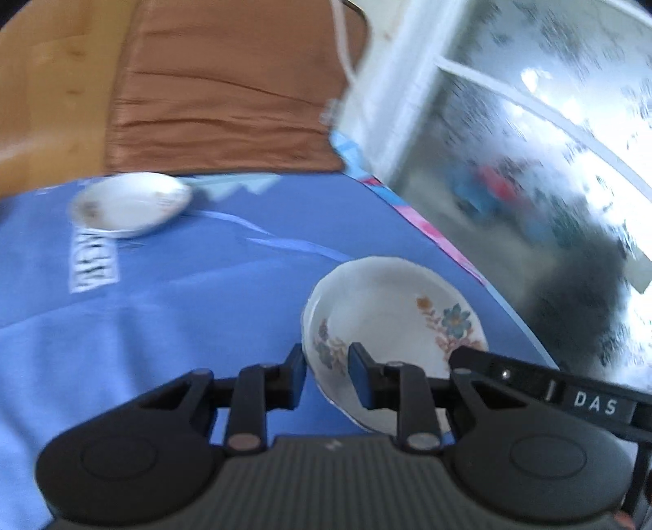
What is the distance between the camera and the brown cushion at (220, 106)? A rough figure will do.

0.36 m.

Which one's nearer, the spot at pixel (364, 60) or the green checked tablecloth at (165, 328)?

No green checked tablecloth in this image.

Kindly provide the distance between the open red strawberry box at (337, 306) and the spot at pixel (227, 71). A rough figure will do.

Open red strawberry box not found.

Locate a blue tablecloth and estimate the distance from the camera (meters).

(183, 326), 0.17 m

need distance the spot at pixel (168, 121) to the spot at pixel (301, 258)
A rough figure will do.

0.28 m.

